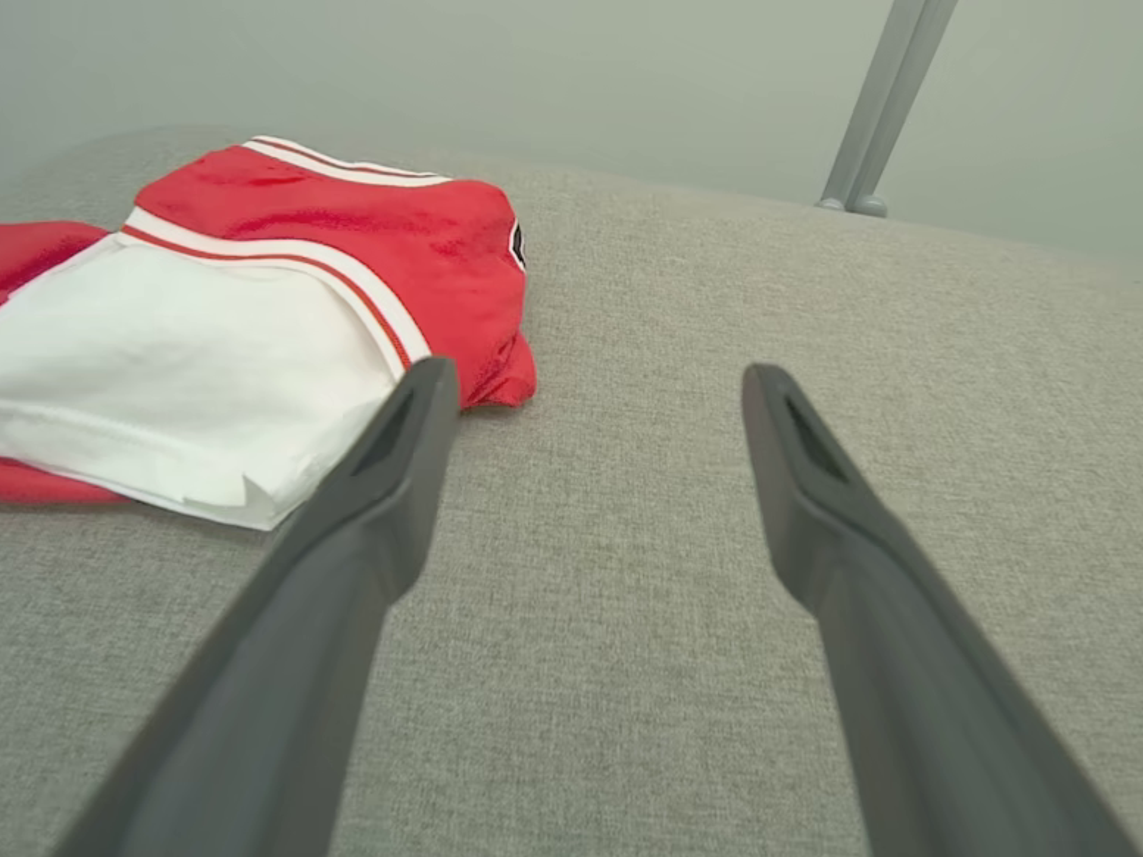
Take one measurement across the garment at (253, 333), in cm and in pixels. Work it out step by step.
True span ≈ 18.3 cm
Edges: (7, 456), (510, 205)
Span in pixels = √((510 − 7)² + (456 − 205)²) = 562 px
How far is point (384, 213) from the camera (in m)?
0.27
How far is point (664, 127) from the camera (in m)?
0.73
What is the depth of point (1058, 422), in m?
0.30
